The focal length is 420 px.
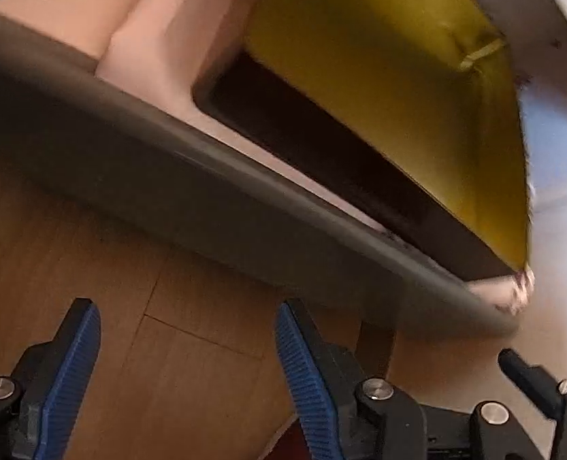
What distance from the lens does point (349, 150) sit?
0.209 m

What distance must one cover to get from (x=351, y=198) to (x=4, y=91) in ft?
0.678

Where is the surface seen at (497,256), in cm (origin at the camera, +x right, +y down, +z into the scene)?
(15.5, 2.2, 27.4)

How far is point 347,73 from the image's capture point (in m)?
0.297

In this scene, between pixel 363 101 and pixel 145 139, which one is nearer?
pixel 145 139

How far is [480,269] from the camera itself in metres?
0.300

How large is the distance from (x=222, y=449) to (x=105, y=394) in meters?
0.164

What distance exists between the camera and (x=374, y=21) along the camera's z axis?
33.4 centimetres

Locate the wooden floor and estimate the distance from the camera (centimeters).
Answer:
[43,276], 38.0 centimeters

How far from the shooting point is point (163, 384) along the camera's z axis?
43.7 centimetres

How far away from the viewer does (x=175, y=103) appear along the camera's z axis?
0.193 m

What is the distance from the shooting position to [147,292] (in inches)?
17.56

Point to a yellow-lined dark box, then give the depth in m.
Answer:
[387, 41], 0.340 m

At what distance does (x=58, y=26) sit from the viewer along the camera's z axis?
16.7cm

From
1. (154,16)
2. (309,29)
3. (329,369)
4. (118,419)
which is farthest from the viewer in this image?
(118,419)

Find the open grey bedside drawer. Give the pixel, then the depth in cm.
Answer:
[183, 170], 22.2 cm

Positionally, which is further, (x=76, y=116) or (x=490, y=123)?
(x=490, y=123)

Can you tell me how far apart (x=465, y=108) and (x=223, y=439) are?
1.509ft

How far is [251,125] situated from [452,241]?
161 mm

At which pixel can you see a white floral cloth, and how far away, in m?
(183,20), 0.196 m

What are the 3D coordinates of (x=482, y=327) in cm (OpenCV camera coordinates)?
(21.9, 10.7, 41.1)
